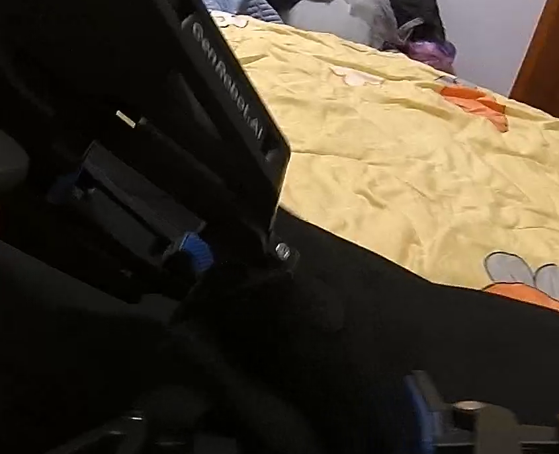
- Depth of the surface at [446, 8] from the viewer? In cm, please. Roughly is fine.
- ~218 centimetres
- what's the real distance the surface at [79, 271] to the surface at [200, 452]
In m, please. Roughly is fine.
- ~0.11 metres
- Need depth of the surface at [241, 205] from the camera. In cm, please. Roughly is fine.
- ~13 centimetres
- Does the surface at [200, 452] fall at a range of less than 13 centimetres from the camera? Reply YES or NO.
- YES
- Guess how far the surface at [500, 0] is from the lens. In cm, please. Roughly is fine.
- ~207 centimetres
